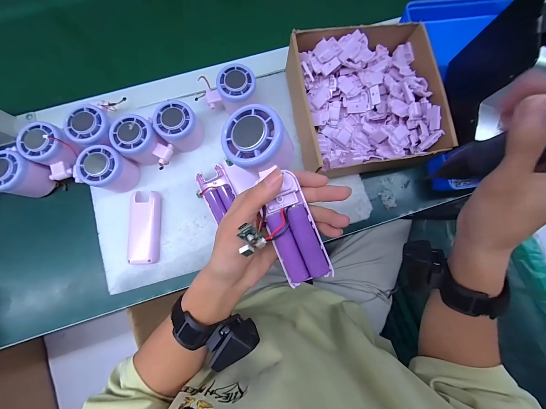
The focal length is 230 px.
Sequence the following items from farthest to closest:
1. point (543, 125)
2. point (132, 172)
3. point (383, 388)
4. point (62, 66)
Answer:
point (62, 66) → point (132, 172) → point (383, 388) → point (543, 125)

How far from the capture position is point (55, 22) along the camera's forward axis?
51.4cm

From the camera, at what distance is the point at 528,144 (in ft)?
0.515

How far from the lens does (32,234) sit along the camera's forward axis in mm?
370

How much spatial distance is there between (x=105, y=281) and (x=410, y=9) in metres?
0.628

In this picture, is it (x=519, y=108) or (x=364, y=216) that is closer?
(x=519, y=108)

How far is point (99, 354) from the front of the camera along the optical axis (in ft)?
2.190

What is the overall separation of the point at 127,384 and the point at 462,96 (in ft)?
1.903

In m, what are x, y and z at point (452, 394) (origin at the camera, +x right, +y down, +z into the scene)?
(0.194, 0.206, 0.251)

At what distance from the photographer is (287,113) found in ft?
1.255

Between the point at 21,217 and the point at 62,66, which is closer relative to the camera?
the point at 21,217

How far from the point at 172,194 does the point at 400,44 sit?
0.427m

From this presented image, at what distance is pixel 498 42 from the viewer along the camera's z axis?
0.299m

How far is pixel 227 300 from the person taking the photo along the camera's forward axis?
0.246 m

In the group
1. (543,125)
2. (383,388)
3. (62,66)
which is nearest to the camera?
(543,125)

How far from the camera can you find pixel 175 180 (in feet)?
1.175

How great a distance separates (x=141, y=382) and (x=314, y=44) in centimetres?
48.7

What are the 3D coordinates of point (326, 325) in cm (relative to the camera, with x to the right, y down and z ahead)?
(8.6, 19.5, 37.3)

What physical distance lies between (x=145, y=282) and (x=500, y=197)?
1.364 ft

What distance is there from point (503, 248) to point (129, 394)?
0.391 meters

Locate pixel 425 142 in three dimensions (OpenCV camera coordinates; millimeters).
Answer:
(214, -87, 324)

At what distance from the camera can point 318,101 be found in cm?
33.9

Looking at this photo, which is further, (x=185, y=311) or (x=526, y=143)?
(x=185, y=311)
